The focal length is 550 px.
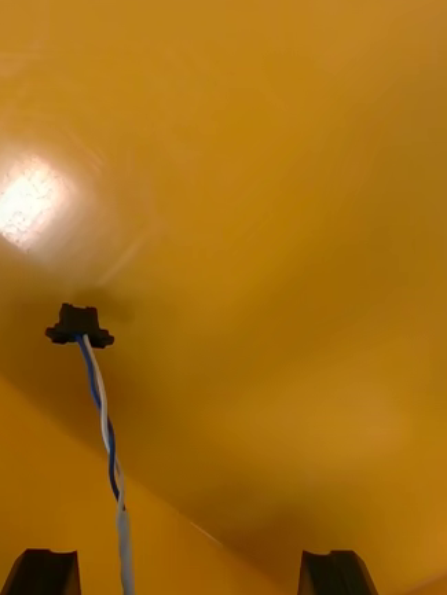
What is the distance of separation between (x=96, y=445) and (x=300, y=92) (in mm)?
107

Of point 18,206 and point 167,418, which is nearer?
point 18,206

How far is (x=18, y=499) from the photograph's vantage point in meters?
0.128

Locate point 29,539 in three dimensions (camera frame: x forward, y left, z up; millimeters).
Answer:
(124, 46, -57)

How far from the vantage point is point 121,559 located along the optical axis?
0.136 m

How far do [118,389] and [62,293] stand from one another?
3.0 cm

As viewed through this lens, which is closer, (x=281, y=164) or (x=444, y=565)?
(x=281, y=164)

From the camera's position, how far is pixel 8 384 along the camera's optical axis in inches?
5.72

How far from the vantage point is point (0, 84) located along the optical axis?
4.34 inches

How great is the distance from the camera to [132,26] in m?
0.104

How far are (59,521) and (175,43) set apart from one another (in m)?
0.113

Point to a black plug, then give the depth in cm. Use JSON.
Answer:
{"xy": [80, 326], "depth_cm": 12.4}

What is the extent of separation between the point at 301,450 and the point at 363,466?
0.057 feet

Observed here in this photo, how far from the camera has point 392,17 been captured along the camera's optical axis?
0.100m

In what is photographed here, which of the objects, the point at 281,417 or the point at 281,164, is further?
the point at 281,417

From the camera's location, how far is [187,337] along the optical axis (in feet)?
0.440

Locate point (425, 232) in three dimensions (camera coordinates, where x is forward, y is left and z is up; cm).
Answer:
(11.8, -4.3, 1.4)

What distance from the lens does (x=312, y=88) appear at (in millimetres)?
107
